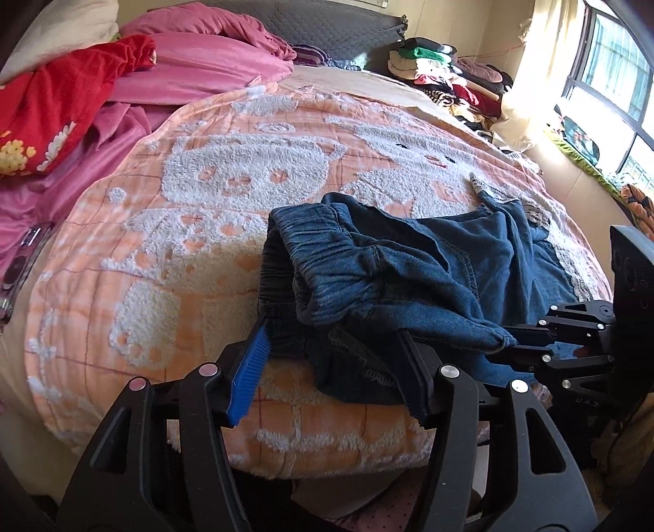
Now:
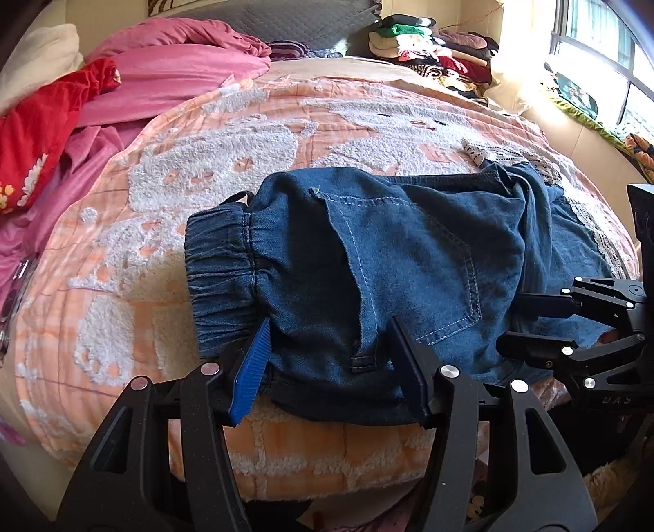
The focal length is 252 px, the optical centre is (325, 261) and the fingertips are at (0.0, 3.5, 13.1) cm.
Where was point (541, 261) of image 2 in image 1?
[525, 295]
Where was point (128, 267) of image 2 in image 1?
[173, 259]
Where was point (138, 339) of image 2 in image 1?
[184, 328]
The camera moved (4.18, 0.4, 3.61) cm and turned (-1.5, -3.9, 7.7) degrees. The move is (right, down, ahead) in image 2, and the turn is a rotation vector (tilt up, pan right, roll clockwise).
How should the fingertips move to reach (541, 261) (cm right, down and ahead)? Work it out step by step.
Same point in image 1: (525, 295)
Lens distortion: too large to triangulate
Depth by eye ≈ 16.0 cm
Right of the camera ≈ 18.8 cm
Down from the camera ≈ 0.1 cm
From the fingertips = (right, down, depth) - fingertips = (18.8, 0.1, 16.0) - (0.0, 3.5, 13.1) = (18.8, -3.4, 2.9) cm
Between the fingers? no
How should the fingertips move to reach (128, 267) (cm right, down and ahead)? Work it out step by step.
Same point in image 1: (173, 259)
Lens distortion: too large to triangulate
Depth by eye ≈ 15.5 cm
Right of the camera ≈ -15.6 cm
Down from the camera ≈ 0.5 cm
From the fingertips = (right, down, depth) - fingertips = (-15.6, 0.5, 15.5) - (0.0, 3.5, 13.1) = (-15.6, -3.0, 2.4) cm
Between the fingers? no
